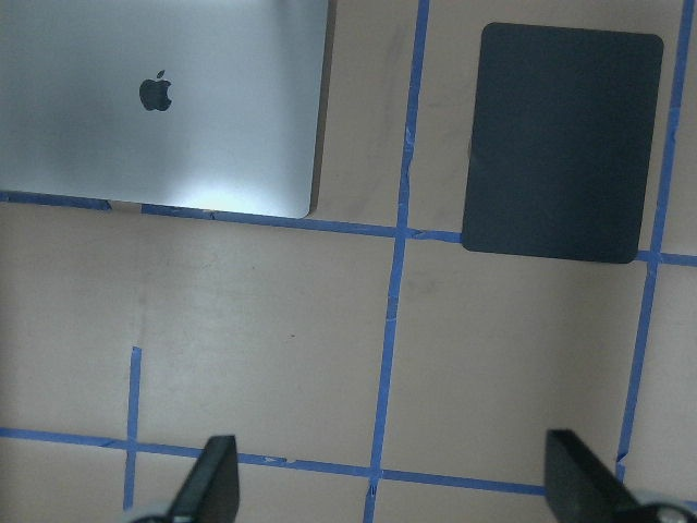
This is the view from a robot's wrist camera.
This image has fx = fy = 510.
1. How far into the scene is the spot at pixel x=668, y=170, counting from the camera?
~0.464 m
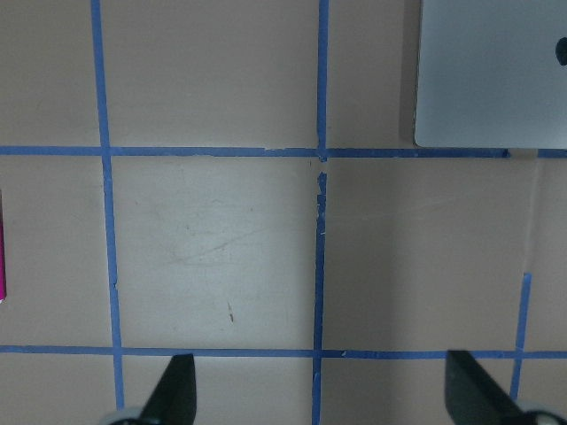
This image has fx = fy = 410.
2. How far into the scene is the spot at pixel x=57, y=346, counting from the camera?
~0.498 m
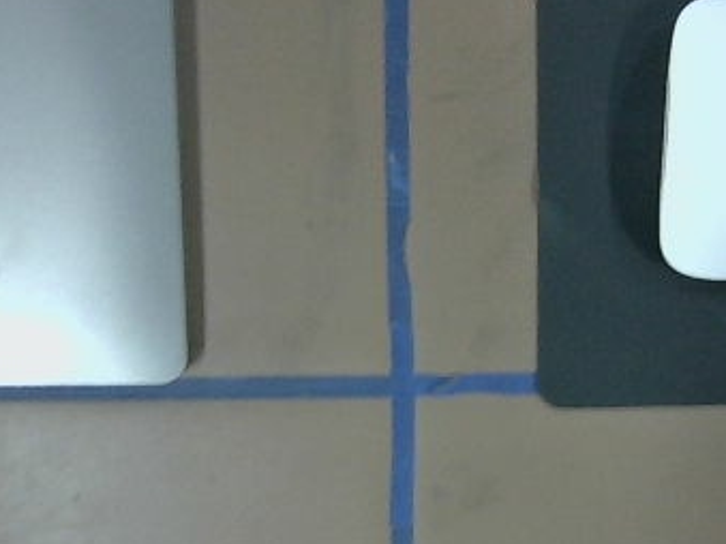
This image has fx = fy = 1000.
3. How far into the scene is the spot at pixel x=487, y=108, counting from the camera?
~0.405 m
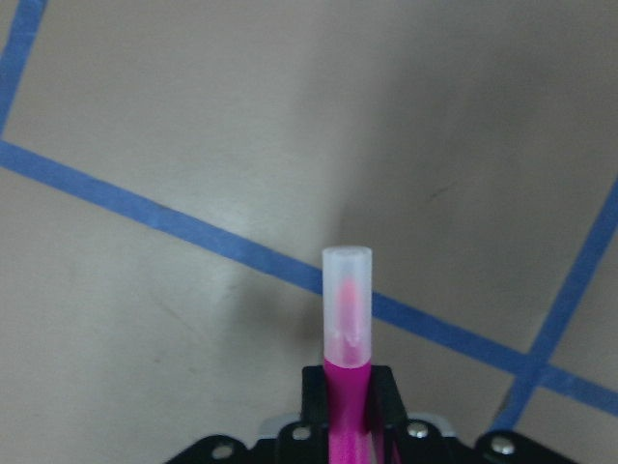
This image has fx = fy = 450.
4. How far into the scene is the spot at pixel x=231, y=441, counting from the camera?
~0.108 m
